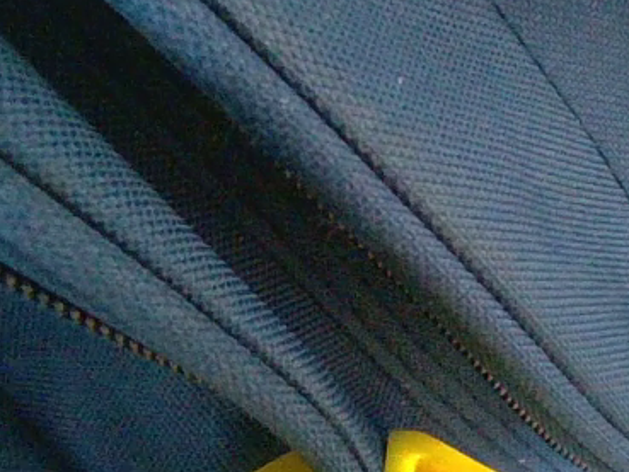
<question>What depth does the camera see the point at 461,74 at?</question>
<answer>about 2.8 in</answer>
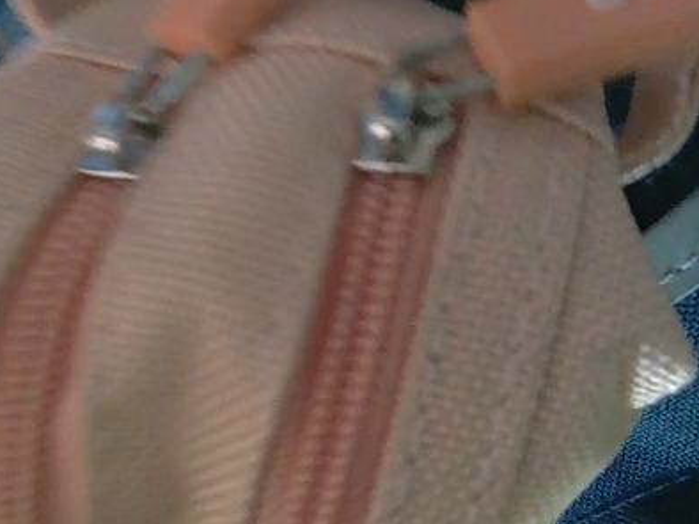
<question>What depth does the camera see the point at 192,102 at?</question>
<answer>about 2.4 in</answer>
